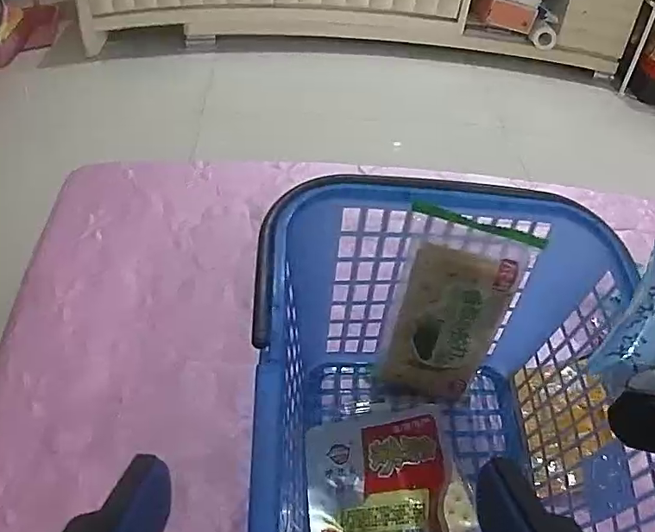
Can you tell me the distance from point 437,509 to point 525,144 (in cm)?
120.4

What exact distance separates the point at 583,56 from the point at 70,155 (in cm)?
155.8

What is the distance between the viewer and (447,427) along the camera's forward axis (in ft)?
0.988

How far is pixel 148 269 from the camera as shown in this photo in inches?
14.34

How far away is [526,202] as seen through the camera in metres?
0.249

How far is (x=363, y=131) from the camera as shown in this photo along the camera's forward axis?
1225mm

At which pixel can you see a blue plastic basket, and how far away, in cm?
(278, 364), 18.4 cm

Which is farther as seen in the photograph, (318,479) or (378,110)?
(378,110)

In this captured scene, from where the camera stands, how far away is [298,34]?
1446 mm

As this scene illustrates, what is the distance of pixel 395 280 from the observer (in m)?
0.269

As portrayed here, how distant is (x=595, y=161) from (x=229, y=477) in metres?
1.324

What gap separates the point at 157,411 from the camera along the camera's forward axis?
0.295 meters

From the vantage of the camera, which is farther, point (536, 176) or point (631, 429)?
point (536, 176)

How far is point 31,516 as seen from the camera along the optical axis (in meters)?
0.242

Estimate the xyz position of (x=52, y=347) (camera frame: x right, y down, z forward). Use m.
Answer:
(-0.183, 0.051, 0.316)

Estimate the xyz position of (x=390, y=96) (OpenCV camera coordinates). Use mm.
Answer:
(164, -447, 1336)

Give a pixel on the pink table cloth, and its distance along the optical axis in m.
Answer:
(122, 295), 0.348 m

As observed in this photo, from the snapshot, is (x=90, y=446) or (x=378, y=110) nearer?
(x=90, y=446)

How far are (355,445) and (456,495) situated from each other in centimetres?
6.3
